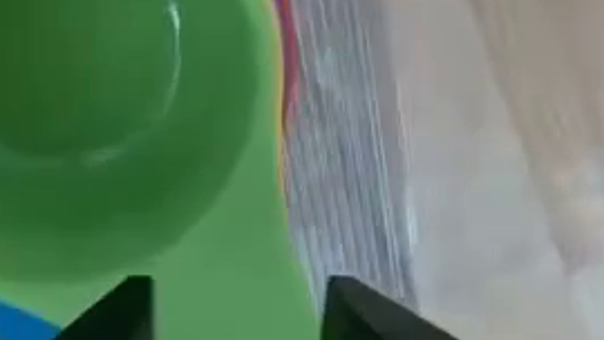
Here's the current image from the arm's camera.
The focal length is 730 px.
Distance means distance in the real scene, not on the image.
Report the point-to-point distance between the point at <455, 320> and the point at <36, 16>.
About 0.154m.

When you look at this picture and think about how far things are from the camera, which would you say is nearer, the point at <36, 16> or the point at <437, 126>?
The point at <36, 16> is the nearer one.

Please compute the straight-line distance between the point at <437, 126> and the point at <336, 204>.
My estimate is 0.034m.

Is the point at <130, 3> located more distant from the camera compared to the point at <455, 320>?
No

